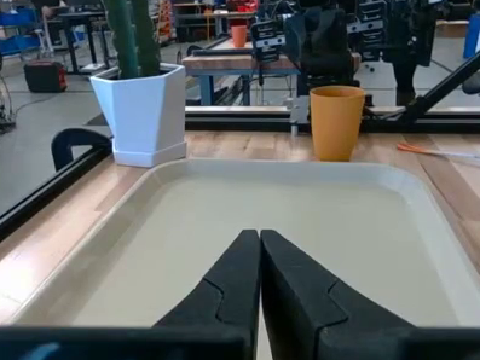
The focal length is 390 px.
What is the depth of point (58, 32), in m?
5.437
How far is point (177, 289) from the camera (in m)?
0.350
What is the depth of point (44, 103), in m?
4.843
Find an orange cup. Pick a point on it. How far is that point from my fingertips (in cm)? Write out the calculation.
Where the fingertips would meet: pixel (262, 249), depth ≈ 11.0 cm
Orange cup: pixel (335, 99), depth ≈ 55.1 cm
Ahead = object depth − fingertip depth = 55.1 − 11.0 = 44.1 cm
Right of the fingertips ≈ 14.4 cm
Down from the fingertips ≈ -13.4 cm
Distance = √(ahead² + right² + down²) = √(44.1² + 14.4² + (-13.4)²) = 48.3 cm
